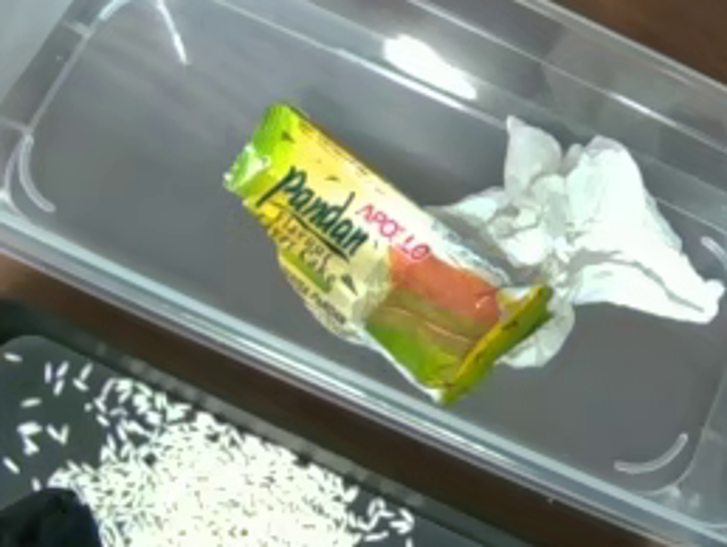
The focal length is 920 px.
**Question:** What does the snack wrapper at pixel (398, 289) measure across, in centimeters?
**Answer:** About 6 centimeters.

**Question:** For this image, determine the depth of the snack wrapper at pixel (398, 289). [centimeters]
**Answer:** It's roughly 34 centimeters from the lens.

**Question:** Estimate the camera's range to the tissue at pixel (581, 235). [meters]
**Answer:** Close to 0.34 meters.

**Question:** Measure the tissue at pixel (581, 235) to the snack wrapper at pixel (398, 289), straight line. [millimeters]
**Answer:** Best guess: 70 millimeters.

